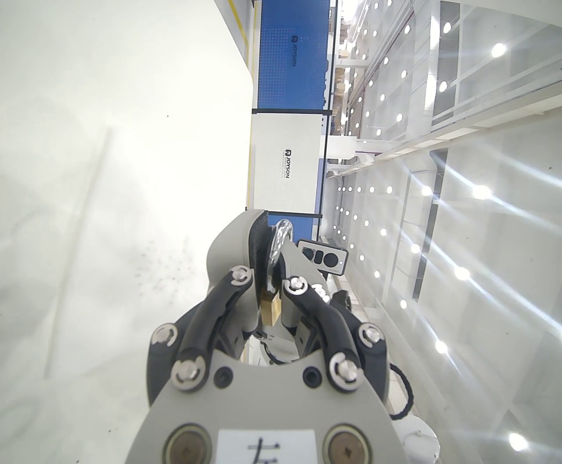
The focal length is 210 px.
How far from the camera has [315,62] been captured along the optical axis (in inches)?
97.91

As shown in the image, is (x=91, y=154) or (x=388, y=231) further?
(x=388, y=231)

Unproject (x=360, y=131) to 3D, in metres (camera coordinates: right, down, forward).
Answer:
(3.357, -3.852, 7.908)

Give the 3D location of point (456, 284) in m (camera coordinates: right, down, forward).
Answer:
(4.424, 1.270, 4.842)

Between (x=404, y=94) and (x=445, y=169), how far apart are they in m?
2.775

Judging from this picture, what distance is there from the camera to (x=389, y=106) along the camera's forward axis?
21.851 feet

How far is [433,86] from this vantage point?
5088mm

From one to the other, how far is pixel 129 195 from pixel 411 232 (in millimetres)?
7300

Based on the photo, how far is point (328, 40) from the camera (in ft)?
7.889

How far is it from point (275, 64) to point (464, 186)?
200.06 inches

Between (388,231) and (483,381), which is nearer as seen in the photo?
(483,381)

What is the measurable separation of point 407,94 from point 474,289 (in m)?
5.665

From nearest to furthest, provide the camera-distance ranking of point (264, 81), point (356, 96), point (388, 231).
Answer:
point (264, 81)
point (388, 231)
point (356, 96)

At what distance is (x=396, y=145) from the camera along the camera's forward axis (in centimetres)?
645.6

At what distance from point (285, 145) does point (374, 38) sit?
24.255 feet

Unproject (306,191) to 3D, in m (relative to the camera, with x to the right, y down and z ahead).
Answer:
(0.459, -0.552, 2.862)

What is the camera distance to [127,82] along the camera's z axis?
0.564 ft

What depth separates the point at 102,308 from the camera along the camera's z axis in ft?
0.576

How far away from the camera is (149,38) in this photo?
0.185 m

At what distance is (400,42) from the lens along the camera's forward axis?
5.952m

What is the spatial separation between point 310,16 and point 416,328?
24.233 feet

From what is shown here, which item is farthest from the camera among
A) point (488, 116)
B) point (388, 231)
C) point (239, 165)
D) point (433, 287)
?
point (388, 231)

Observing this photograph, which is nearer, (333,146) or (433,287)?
(433,287)
